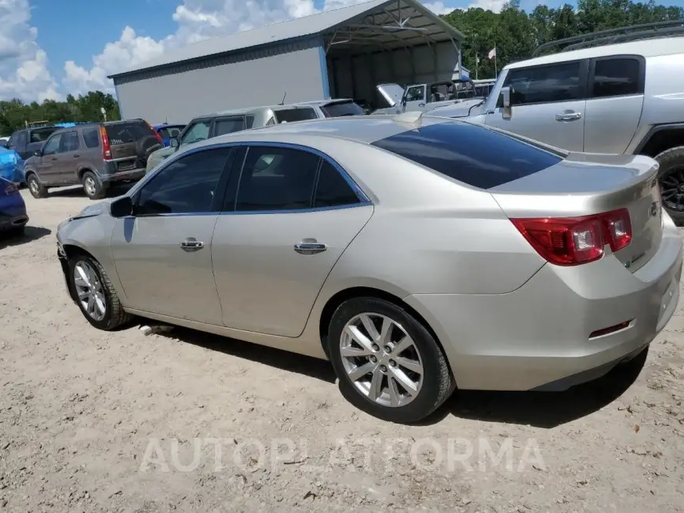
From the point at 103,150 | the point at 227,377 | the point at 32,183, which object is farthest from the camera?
the point at 32,183

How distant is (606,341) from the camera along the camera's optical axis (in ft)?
8.74

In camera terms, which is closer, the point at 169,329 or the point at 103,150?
the point at 169,329

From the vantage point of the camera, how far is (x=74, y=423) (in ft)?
12.0

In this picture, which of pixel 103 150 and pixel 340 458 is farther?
pixel 103 150

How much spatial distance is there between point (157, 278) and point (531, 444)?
2.72 m

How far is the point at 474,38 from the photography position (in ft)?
250

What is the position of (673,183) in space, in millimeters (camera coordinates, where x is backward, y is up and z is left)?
(-6491, 788, -3599)

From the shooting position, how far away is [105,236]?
464 centimetres

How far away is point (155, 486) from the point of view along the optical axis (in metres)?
2.98

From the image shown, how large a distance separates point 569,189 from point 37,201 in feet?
50.3

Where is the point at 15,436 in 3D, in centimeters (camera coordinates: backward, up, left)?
(-359, -108, 196)

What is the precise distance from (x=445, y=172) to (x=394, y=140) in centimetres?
48

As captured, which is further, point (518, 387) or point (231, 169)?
point (231, 169)

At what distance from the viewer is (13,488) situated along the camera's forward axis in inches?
122

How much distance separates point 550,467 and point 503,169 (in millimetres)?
1504

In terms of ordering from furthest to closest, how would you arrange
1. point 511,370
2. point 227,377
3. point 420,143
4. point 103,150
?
1. point 103,150
2. point 227,377
3. point 420,143
4. point 511,370

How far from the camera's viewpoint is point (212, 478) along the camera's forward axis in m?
2.98

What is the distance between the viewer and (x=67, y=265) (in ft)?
17.3

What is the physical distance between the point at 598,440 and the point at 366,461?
3.75 ft

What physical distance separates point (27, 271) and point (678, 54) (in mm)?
8056

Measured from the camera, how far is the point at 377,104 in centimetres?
3110

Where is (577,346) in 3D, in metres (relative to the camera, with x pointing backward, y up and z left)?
(-2.63, -0.39, -1.04)
